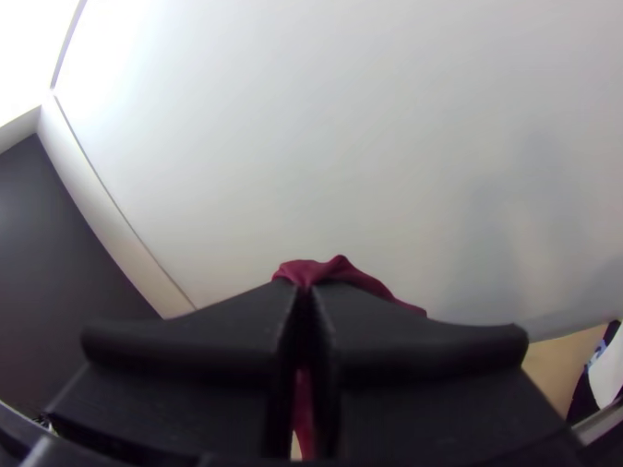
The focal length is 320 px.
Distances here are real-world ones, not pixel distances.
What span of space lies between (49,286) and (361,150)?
170.4 centimetres

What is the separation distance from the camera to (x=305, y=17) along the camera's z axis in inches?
17.05

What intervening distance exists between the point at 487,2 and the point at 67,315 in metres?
2.021

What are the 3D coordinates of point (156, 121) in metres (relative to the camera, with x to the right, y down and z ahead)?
(-0.414, -0.289, 0.732)

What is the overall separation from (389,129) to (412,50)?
0.142m

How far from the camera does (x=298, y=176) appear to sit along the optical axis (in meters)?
0.645

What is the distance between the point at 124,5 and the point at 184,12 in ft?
0.784

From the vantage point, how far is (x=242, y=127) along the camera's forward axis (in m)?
0.631

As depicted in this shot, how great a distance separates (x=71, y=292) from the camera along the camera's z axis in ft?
4.413

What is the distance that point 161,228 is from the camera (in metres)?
1.046

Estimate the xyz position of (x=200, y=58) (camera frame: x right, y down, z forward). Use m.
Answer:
(-0.235, -0.362, 0.563)

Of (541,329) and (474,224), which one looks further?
(541,329)

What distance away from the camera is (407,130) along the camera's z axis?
0.489 m

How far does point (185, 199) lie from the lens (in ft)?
2.864

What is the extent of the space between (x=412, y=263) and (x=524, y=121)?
1.226 feet

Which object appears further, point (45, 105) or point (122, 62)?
point (45, 105)

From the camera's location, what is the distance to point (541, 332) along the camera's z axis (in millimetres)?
609

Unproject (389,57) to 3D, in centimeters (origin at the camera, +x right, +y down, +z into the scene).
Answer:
(12.4, -26.9, 42.6)

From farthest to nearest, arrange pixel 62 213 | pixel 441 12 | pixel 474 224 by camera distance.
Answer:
pixel 62 213 > pixel 474 224 > pixel 441 12

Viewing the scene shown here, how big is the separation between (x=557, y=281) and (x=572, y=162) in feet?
0.895

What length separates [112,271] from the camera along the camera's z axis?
155.2 cm

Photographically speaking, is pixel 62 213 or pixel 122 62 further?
pixel 62 213

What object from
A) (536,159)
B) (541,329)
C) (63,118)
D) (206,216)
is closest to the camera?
(536,159)
